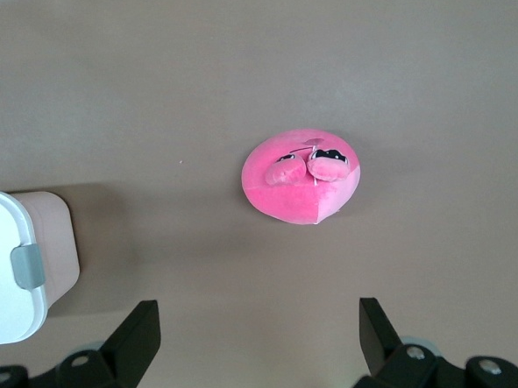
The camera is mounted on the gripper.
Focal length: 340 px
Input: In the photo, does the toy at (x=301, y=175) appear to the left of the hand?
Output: No
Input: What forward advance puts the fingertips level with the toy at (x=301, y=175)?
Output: Around 0.277 meters to go.
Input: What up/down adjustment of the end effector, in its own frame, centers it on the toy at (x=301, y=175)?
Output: Shift 0.036 meters up.
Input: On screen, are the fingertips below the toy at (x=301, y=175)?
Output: Yes.
